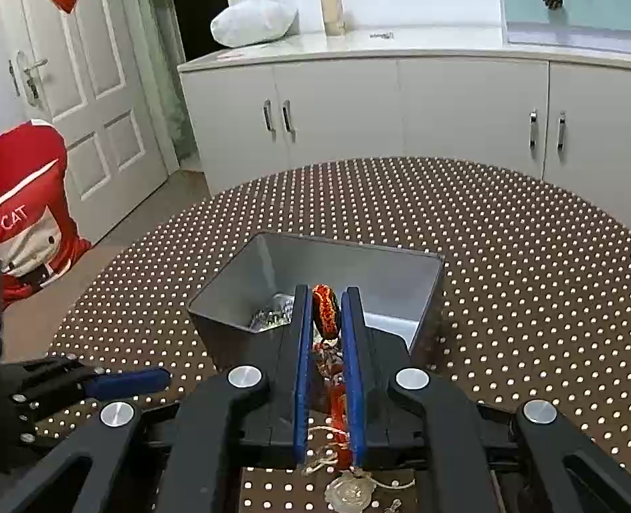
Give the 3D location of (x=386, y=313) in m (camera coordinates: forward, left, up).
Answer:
(0.305, -0.052, -0.043)

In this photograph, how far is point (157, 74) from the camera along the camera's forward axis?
213.9 cm

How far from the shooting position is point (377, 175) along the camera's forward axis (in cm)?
49.9

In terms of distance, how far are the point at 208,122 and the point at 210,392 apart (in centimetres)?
136.9

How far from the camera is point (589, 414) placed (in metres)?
0.202

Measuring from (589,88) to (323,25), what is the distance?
1.030 meters

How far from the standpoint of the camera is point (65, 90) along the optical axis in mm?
1560

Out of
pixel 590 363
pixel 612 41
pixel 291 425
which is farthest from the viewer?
pixel 612 41

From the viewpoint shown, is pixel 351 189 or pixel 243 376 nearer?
pixel 243 376

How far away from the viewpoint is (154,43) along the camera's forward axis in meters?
2.044

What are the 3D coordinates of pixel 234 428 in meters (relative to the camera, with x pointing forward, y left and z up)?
(0.072, 0.015, -0.033)

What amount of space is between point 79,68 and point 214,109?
38.32 inches

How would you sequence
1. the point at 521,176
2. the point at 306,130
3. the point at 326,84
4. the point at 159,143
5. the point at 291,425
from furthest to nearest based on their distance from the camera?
the point at 159,143
the point at 306,130
the point at 326,84
the point at 521,176
the point at 291,425

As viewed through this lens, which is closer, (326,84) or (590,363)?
(590,363)

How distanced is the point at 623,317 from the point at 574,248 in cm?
9.5

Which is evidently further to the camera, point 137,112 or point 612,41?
point 137,112

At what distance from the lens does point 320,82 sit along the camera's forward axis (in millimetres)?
1044

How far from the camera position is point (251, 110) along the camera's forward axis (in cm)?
120.3

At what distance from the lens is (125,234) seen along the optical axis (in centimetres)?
192.0

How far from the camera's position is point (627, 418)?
0.187m

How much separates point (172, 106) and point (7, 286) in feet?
5.812

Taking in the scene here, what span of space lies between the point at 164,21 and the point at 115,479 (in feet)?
8.810

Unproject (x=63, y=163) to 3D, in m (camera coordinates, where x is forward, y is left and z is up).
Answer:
(0.922, 0.664, 0.221)
